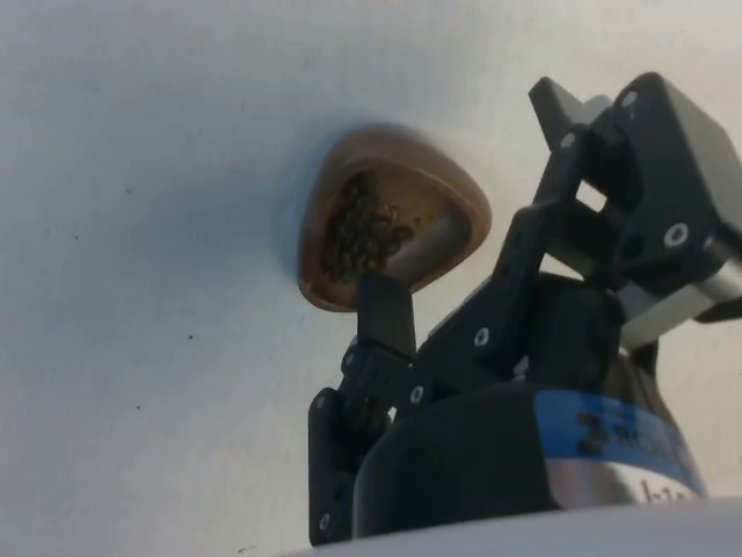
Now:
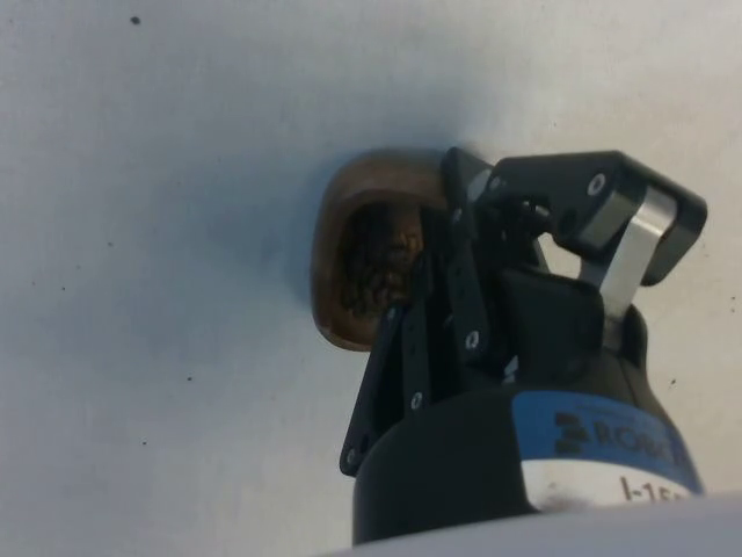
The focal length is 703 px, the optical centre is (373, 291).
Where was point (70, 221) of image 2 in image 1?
[94, 166]
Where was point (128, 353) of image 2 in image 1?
[134, 308]
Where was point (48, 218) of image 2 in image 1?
[73, 163]
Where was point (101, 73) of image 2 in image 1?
[143, 17]
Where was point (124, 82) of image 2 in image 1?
[164, 27]
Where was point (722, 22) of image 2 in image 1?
out of view
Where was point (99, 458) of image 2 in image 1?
[92, 424]
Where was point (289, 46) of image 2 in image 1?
out of view
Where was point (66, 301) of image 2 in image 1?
[80, 251]
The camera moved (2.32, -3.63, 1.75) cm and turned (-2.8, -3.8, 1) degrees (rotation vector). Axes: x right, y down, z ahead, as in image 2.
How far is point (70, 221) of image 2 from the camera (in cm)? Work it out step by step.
In image 1: (94, 166)
Lens distortion: small
Without the rotation = (94, 166) rotated by (2.8, 3.8, -1) degrees = (142, 138)
Disparity in y = 138 - 221 = -83 px
Pixels from centre = 138 - 291 = -153 px
Depth = (focal length * move down - pixels from centre * move ahead) / disparity = (703 * (-3.63) - (-153) * 1.75) / (-83) = (-2551.89 - (-267.75)) / (-83) = -2284.14 / (-83) = 27.5 cm
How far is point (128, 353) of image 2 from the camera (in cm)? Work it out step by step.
In image 1: (134, 308)
Lens distortion: small
Without the rotation = (134, 308) rotated by (2.8, 3.8, -1) degrees = (185, 277)
Disparity in y = 277 - 353 = -76 px
Pixels from centre = 277 - 291 = -14 px
Depth = (focal length * move down - pixels from centre * move ahead) / disparity = (703 * (-3.63) - (-14) * 1.75) / (-76) = (-2551.89 - (-24.5)) / (-76) = -2527.39 / (-76) = 33.3 cm
